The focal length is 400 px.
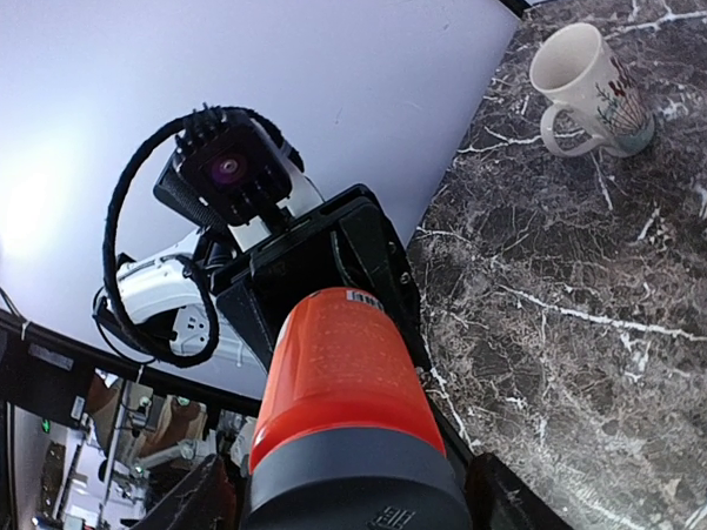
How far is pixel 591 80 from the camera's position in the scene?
0.30 metres

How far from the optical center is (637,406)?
0.28 meters

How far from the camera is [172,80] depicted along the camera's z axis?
0.58 m

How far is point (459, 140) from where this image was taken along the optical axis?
0.75 metres

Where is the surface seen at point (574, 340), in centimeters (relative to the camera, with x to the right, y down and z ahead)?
(22.9, 7.7, 37.0)

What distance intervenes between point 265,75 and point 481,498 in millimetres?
684

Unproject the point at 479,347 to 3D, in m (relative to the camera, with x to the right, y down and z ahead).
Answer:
(0.160, 0.104, 0.488)

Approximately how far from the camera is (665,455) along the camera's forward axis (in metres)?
0.24

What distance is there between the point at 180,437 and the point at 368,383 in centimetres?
139.9

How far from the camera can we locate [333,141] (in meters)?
0.69

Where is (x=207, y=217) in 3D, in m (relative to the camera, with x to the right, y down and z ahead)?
(-0.102, -0.033, 0.269)

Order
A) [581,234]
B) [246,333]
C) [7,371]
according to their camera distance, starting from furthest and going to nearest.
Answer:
1. [7,371]
2. [581,234]
3. [246,333]

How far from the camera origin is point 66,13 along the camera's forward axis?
0.48 m

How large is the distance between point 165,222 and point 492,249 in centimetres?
52.8

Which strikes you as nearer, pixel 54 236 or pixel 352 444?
pixel 352 444

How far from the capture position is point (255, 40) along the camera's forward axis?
596mm

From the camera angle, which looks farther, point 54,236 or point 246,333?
point 54,236

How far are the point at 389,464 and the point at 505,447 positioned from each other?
39.2 cm

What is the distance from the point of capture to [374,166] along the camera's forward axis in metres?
0.72

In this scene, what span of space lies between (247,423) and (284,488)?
0.95 metres

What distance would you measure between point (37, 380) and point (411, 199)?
90.1 centimetres

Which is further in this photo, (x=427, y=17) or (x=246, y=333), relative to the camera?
(x=427, y=17)

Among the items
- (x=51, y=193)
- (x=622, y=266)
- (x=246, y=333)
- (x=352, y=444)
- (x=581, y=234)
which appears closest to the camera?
(x=352, y=444)
